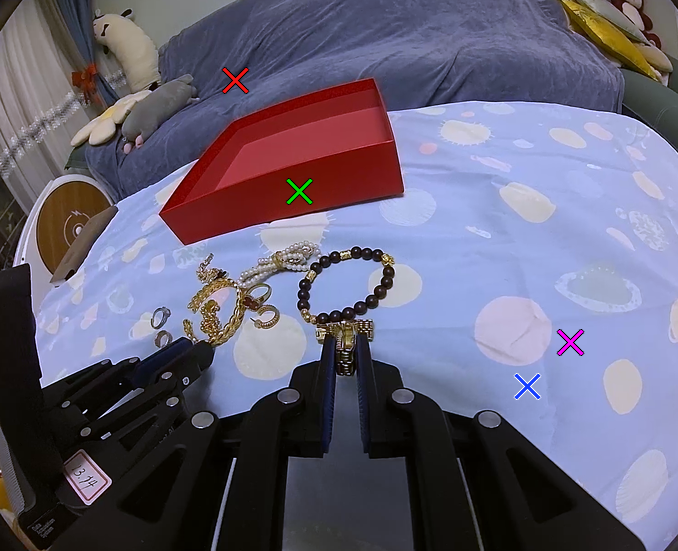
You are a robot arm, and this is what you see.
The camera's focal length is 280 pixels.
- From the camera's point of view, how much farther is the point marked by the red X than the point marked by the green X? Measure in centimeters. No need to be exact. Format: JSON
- {"value_cm": 75}
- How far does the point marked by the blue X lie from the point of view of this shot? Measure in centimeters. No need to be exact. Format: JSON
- {"value_cm": 11}
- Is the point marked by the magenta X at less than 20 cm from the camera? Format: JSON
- {"value": true}
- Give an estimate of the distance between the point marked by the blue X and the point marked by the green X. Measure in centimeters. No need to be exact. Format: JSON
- {"value_cm": 21}
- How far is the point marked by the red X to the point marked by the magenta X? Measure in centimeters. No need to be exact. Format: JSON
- {"value_cm": 139}
